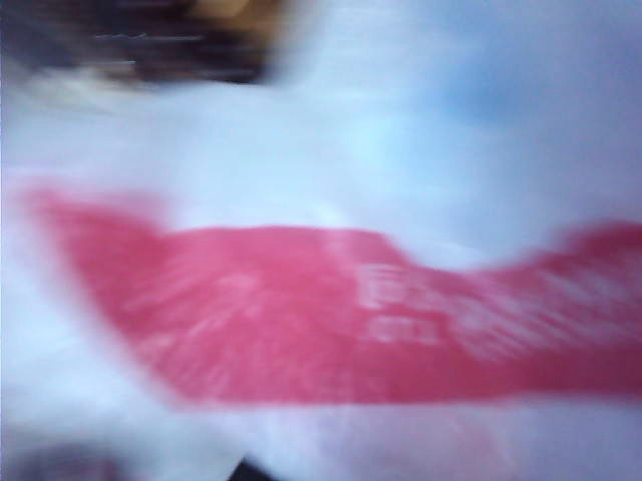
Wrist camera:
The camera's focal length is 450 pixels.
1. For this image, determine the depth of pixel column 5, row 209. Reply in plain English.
Pixel column 5, row 209 sits 25.5 cm from the camera.
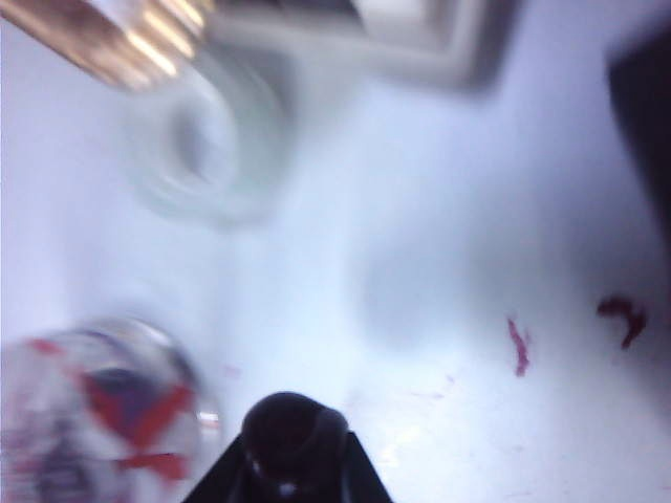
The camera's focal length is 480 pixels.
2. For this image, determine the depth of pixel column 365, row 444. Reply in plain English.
Pixel column 365, row 444 sits 14.4 cm from the camera.
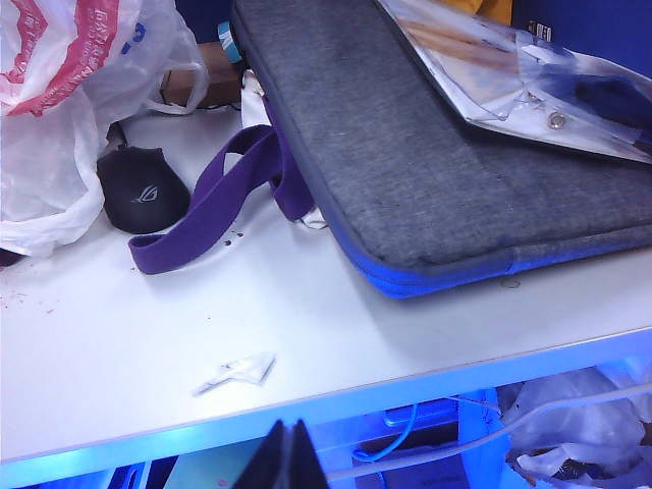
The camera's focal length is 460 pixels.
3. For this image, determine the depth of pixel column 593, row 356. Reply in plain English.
Pixel column 593, row 356 sits 24.9 cm from the camera.
